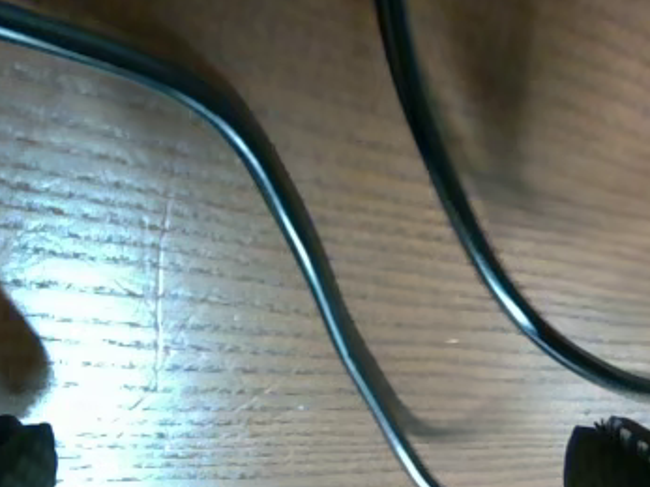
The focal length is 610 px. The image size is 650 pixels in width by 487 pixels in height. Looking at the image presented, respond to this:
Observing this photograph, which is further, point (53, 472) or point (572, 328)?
point (572, 328)

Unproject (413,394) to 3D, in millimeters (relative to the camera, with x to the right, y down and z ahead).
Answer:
(20, 34, 138)

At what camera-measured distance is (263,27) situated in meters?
0.085

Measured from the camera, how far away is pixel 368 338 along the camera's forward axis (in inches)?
4.87

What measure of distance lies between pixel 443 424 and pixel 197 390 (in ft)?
0.215

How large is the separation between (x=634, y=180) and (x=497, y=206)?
36 mm

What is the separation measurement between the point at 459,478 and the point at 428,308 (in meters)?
0.064

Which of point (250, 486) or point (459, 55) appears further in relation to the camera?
point (250, 486)

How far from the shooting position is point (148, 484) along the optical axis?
0.120 metres

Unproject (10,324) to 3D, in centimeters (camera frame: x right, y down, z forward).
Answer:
(-4.8, 1.2, 9.2)

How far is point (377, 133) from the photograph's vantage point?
10.1 cm

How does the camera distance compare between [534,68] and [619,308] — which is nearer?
[534,68]

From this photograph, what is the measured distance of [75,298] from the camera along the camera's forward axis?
0.309ft

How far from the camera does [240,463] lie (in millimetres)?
128

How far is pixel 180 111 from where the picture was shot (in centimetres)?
8.6

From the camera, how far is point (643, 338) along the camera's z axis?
16.6 centimetres
